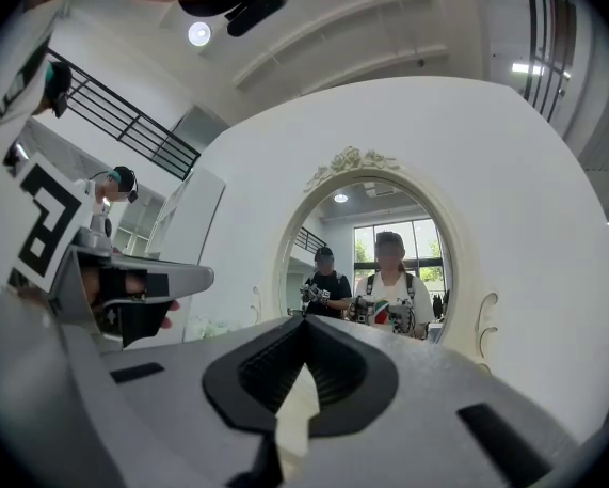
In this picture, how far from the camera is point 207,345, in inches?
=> It's roughly 2.5 in from the lens.
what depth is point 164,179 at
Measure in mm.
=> Its depth is about 2433 mm.
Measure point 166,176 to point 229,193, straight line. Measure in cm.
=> It's about 283.3 cm.
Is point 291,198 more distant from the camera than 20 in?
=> Yes.
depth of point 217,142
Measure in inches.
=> I'd estimate 89.5 in.
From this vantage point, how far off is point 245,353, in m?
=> Around 0.061 m.
